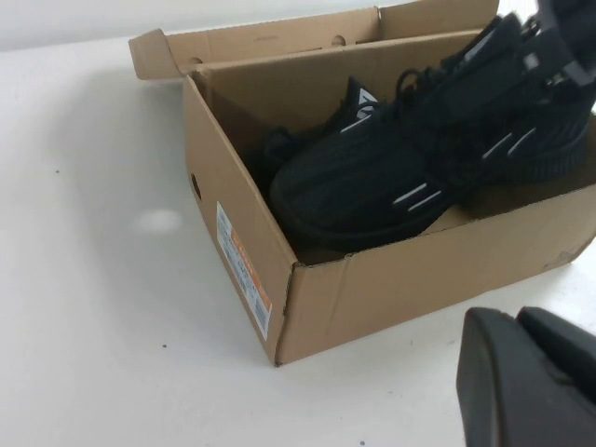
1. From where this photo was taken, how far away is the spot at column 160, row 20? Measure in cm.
Approximately 72.0 cm
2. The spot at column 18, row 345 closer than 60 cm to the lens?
Yes
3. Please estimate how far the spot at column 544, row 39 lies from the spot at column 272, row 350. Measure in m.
Approximately 0.265 m
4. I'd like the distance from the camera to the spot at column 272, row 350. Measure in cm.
Approximately 41.6 cm
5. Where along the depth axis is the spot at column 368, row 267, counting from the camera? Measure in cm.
Approximately 36.3 cm
